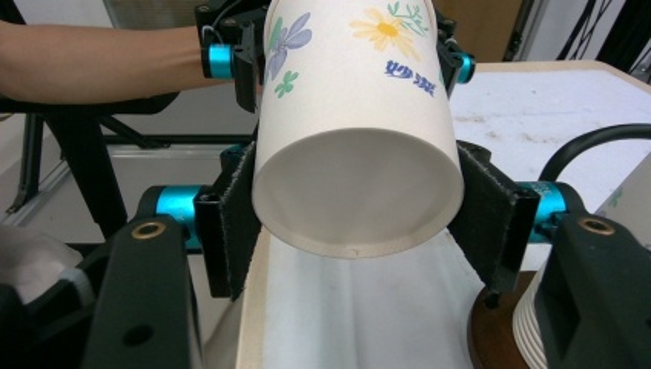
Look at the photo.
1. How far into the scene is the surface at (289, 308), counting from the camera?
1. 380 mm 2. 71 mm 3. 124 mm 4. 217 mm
4. 217 mm
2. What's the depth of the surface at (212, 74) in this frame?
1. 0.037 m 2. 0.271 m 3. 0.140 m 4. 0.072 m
3. 0.140 m
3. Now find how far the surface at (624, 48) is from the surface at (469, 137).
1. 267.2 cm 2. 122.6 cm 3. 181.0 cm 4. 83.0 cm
2. 122.6 cm
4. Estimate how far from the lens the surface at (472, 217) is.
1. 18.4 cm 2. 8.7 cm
2. 8.7 cm
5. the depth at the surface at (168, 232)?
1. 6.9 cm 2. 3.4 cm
1. 6.9 cm
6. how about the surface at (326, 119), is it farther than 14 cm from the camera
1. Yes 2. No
2. No
